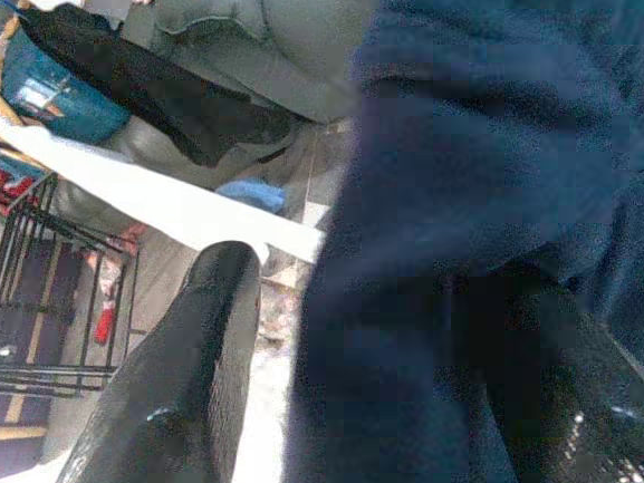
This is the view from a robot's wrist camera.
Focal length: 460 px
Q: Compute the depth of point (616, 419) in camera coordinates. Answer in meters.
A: Point (616, 419) sits about 0.055 m away.
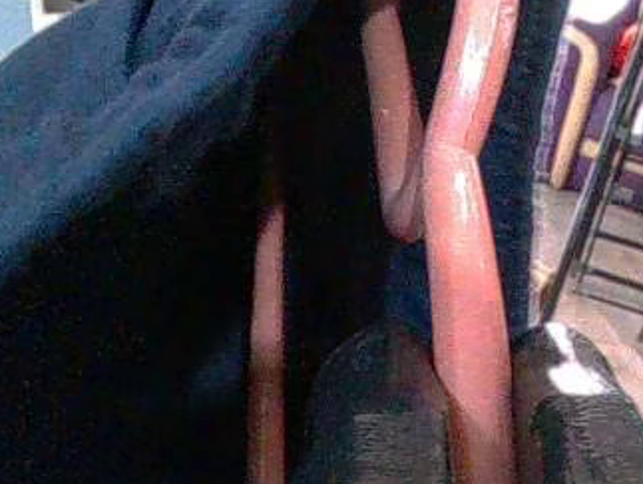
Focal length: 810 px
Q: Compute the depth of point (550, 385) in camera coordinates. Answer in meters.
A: Point (550, 385) sits about 0.070 m away.
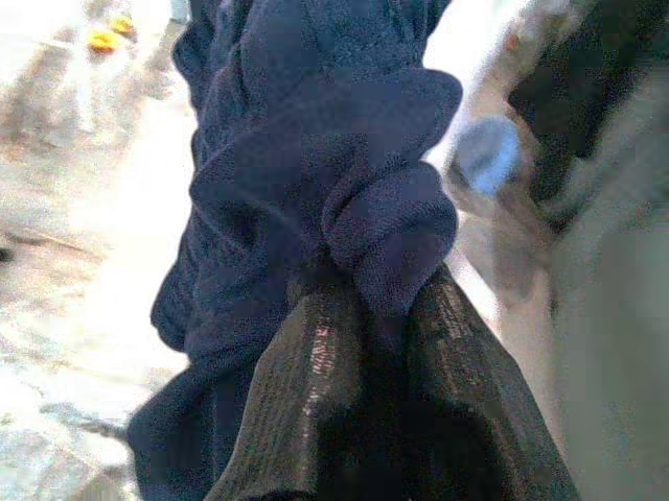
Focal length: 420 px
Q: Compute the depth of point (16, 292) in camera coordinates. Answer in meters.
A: Point (16, 292) sits about 0.795 m away.
